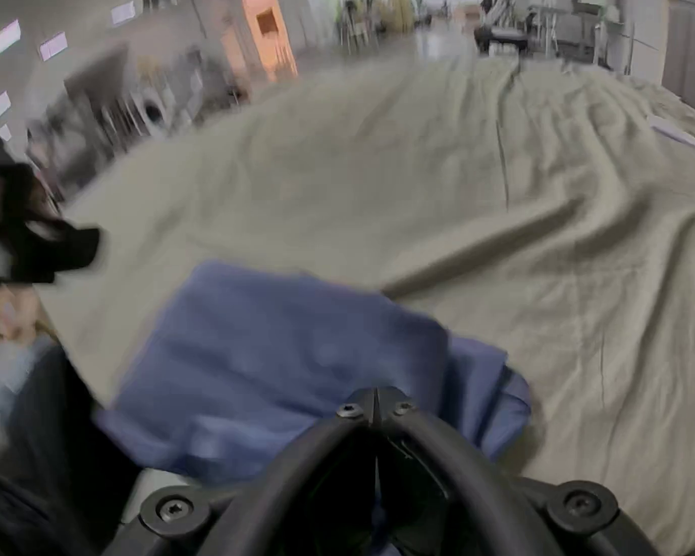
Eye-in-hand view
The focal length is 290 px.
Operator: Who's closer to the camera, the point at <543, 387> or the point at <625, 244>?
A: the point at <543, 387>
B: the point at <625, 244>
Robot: A
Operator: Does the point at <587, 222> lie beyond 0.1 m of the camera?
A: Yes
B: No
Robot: A
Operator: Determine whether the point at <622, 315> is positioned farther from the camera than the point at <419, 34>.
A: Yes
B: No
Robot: B
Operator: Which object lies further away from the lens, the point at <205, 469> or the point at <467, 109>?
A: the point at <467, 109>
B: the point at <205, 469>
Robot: A
